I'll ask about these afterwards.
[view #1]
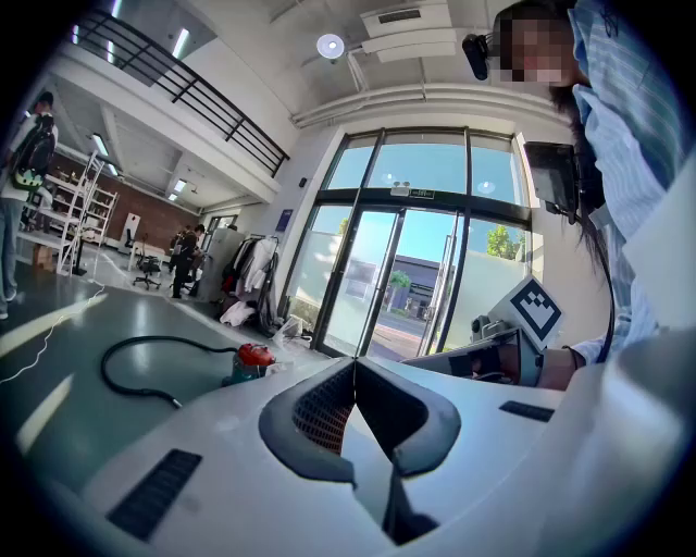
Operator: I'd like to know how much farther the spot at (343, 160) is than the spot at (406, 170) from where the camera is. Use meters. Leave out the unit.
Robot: 0.66
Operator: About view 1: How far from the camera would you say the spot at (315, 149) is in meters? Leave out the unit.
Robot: 3.01
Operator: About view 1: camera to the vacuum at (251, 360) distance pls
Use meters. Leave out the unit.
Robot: 0.93
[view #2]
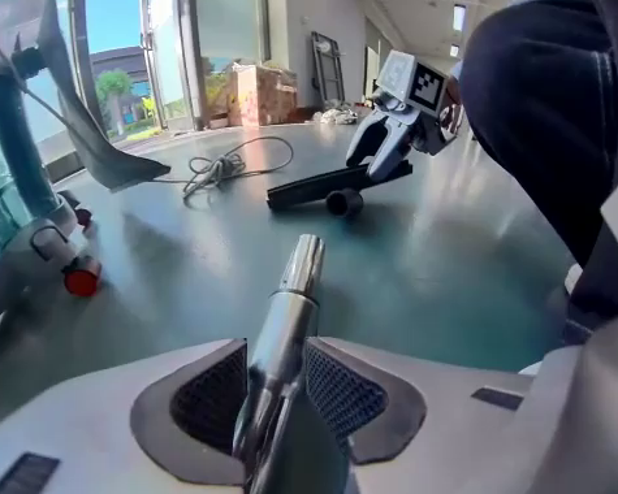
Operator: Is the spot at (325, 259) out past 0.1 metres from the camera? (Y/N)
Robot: Y
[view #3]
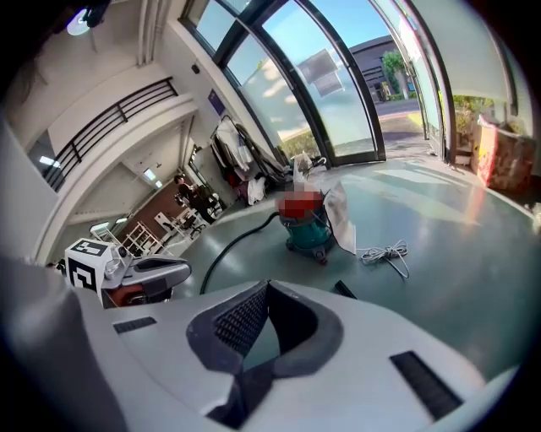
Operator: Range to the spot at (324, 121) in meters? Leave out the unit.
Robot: 1.38
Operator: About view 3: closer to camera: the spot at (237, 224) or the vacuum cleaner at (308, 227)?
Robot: vacuum cleaner at (308, 227)
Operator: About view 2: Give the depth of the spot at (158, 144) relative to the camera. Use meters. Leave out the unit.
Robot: 1.09
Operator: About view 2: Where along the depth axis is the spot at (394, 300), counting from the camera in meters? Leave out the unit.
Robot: 0.19
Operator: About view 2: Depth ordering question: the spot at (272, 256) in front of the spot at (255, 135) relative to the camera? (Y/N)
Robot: Y
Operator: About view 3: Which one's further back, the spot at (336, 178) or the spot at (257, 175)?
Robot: spot at (257, 175)
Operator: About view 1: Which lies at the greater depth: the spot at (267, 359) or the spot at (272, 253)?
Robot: spot at (272, 253)
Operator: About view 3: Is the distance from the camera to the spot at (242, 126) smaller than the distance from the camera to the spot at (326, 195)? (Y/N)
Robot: N
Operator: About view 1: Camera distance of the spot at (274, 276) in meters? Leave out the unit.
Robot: 2.41
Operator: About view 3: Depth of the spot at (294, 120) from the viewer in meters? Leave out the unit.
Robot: 1.63
